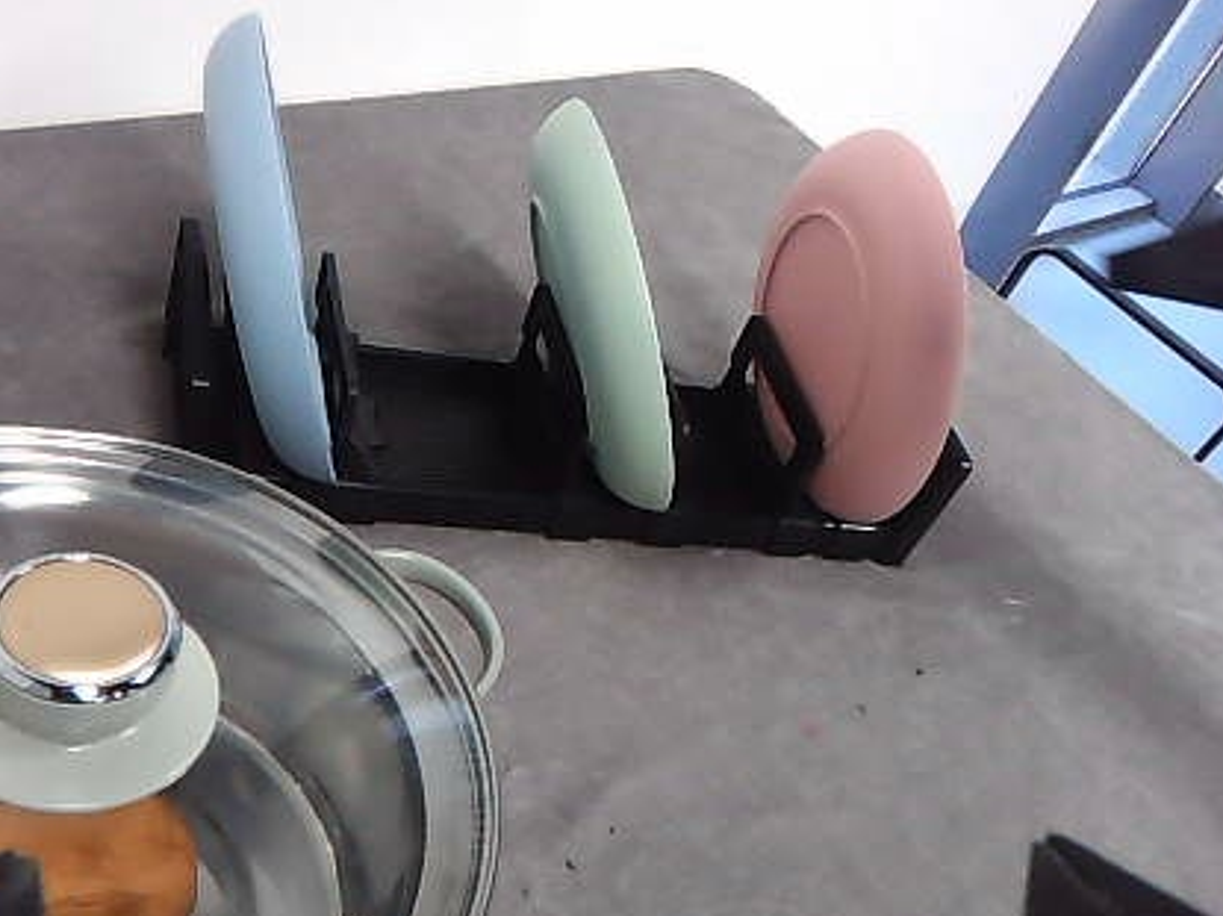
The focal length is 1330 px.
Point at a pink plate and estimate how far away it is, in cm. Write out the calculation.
Pixel: (859, 278)
Opposite edges: (861, 134), (861, 519)
Apparent size = 519 - 134 = 385 px
True size ≈ 19.3 cm
Depth = focal length × true size / apparent size = 1330 × 19.3 / 385 = 66.7 cm
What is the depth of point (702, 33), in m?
1.147
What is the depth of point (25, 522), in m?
0.422
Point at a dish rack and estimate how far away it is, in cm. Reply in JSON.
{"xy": [446, 440], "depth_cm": 70.1}
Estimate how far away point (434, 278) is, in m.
0.816
